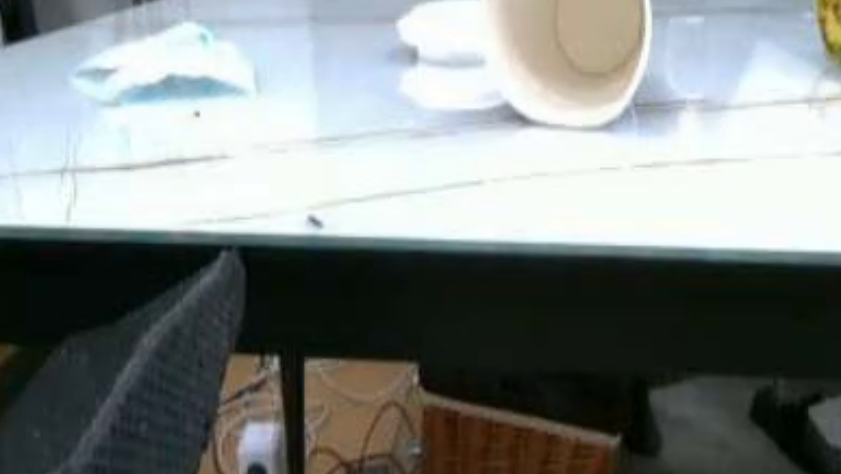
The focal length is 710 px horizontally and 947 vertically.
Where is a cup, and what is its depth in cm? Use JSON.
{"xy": [568, 7], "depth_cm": 37.7}
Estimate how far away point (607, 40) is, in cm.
37.3
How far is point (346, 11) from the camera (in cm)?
70.1
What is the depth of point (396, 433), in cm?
156.0
